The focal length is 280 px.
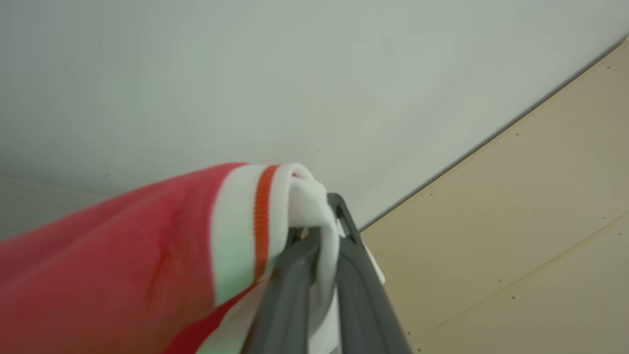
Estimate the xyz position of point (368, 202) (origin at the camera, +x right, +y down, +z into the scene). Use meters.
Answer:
(0.225, 0.108, 1.165)

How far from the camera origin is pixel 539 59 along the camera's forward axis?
0.957 metres

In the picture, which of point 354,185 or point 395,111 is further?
point 354,185

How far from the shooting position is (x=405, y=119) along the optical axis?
2.880 feet

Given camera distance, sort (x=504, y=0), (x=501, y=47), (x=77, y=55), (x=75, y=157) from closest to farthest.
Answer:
1. (x=77, y=55)
2. (x=75, y=157)
3. (x=504, y=0)
4. (x=501, y=47)

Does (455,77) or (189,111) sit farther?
(455,77)

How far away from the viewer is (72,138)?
1.437 ft

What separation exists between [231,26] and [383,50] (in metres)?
0.353

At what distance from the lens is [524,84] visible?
41.32 inches

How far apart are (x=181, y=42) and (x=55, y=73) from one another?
17.4 centimetres

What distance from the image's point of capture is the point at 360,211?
119.7 centimetres

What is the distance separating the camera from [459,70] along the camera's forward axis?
823 millimetres

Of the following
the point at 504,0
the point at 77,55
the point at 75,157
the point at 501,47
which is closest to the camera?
the point at 77,55

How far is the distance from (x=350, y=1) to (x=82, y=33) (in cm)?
42.7

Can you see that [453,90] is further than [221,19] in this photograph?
Yes

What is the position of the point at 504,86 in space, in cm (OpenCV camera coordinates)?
(70.2, -33.3, 100.7)

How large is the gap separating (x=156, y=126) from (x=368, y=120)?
1.752 feet

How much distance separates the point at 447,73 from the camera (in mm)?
809

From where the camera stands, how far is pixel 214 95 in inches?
20.19

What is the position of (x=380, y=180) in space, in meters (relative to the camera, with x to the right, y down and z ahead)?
(0.257, 0.012, 1.082)

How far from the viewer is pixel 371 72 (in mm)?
669

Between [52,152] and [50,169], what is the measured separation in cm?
3.7

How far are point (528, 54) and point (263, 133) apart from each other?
94.7cm
